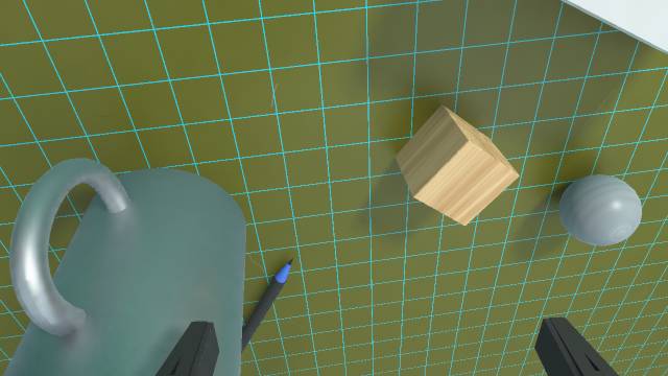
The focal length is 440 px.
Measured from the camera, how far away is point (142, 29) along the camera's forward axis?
0.582ft

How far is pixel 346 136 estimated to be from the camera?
0.219 meters

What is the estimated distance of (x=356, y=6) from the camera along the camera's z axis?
0.183 m

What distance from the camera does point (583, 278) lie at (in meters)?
0.315

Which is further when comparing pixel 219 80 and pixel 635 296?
pixel 635 296

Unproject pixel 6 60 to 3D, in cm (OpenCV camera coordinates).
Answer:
(-13.3, -5.2, 17.8)

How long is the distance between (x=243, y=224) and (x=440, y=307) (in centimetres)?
16.2

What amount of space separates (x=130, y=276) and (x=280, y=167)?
0.298 feet

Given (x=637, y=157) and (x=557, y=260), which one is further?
(x=557, y=260)

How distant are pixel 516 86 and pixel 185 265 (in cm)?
17.4

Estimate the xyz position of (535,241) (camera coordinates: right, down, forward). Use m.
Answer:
(0.131, 0.035, 0.285)

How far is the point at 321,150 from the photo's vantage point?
223 mm

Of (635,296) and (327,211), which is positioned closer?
(327,211)

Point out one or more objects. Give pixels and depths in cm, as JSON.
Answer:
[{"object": "mug", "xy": [127, 272], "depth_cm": 16.2}, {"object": "block", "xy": [454, 167], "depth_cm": 19.5}, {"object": "ball", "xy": [600, 210], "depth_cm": 22.8}, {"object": "pen", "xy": [264, 304], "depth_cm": 27.5}]

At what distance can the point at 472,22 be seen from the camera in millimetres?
193

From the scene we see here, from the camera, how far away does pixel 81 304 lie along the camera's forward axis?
15.0 cm

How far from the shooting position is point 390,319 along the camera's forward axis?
31.5 centimetres

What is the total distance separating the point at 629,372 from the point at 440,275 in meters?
0.265
